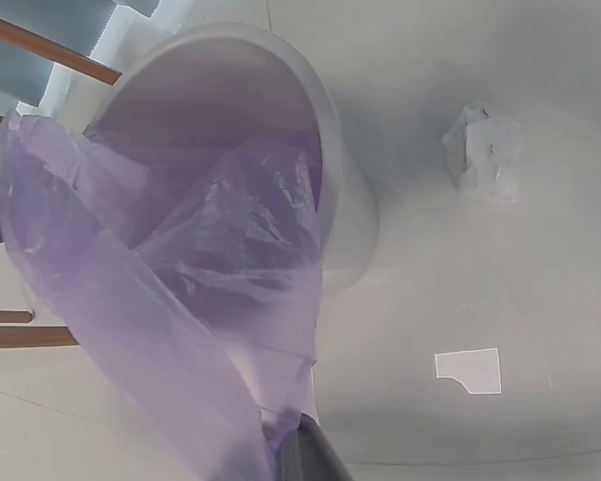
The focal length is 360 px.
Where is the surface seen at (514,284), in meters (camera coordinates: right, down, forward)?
(0.223, 0.045, 0.341)

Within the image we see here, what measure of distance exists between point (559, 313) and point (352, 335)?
22.7cm

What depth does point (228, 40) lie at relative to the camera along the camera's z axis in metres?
0.203

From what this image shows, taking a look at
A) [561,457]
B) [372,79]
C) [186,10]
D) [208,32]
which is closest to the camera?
[208,32]

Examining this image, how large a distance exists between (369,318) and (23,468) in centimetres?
100.0

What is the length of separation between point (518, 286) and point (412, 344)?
128mm

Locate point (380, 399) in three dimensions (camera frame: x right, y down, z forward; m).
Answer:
(0.093, 0.181, 0.384)

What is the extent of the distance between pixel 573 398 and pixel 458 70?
384 mm

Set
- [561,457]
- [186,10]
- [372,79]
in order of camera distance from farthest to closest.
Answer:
1. [186,10]
2. [372,79]
3. [561,457]

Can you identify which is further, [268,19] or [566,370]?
[268,19]

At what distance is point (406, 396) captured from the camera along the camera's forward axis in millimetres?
373

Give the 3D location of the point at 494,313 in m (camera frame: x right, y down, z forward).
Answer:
(0.204, 0.076, 0.347)

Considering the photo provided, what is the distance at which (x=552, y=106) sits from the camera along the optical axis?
335mm

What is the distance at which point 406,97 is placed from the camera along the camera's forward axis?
1.320 feet

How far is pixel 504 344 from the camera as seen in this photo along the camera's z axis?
339 millimetres

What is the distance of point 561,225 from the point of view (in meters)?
0.327

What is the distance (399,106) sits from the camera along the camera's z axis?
0.405 metres

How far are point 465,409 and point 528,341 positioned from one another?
9.8 centimetres

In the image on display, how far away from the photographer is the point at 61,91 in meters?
0.697

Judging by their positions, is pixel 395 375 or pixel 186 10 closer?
pixel 395 375

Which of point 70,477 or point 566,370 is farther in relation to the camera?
point 70,477

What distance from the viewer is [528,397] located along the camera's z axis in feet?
1.058

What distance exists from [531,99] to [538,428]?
0.356 meters
